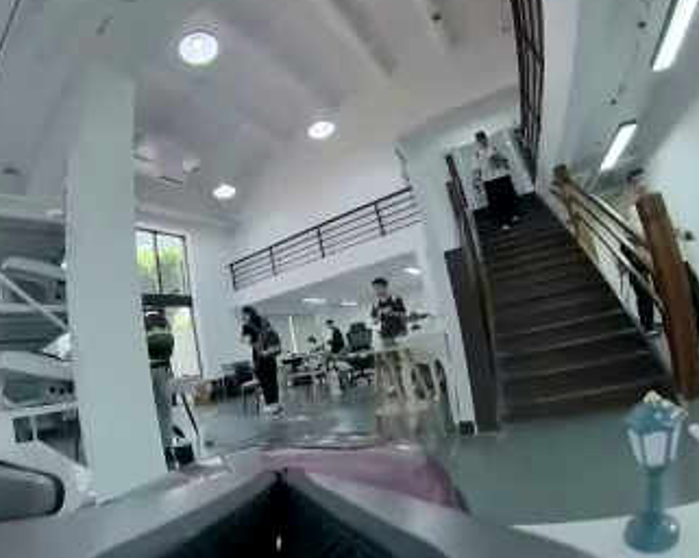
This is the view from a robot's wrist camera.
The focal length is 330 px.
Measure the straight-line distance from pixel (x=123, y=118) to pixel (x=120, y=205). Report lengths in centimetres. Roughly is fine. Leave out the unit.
50
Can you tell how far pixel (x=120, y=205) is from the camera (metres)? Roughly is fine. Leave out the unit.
1.22
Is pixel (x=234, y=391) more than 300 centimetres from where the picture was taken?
Yes.
